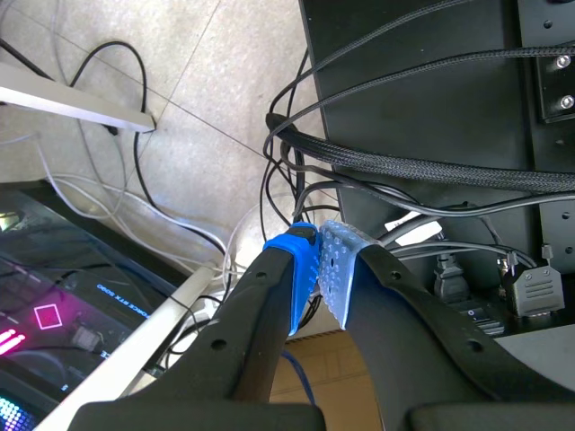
the point at (530,24) depth (m) = 0.27
the point at (223,154) behind the point at (194,356) (depth) (m) = 0.74
the point at (411,303) z distance from camera (m) = 0.08
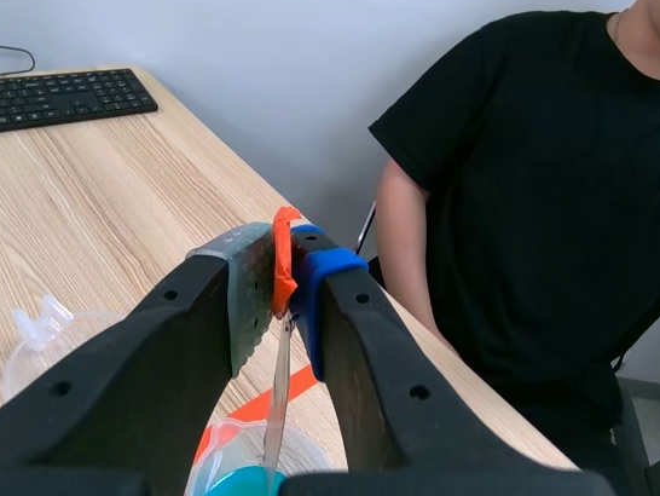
the point at (249,146) depth (m) = 0.94
the point at (652,356) behind the point at (545,396) (depth) (m) = 0.70
the point at (324,41) z distance from camera (m) = 0.81
